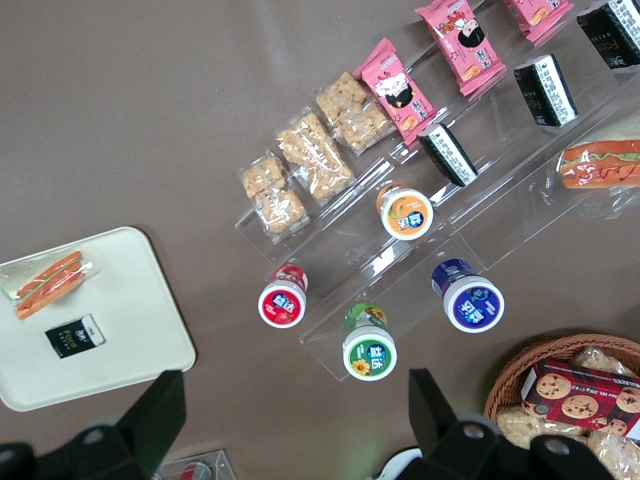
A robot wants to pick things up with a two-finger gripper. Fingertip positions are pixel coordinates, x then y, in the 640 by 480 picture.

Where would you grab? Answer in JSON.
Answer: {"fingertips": [[426, 169], [462, 140]]}

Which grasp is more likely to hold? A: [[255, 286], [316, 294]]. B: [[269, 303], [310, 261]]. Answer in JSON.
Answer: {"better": "A", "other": "finger_hits_object"}

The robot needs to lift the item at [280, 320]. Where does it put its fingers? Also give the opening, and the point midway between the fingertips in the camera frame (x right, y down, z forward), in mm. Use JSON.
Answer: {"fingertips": [[256, 286], [313, 307]], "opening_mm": 75, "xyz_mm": [-48, 70, 476]}

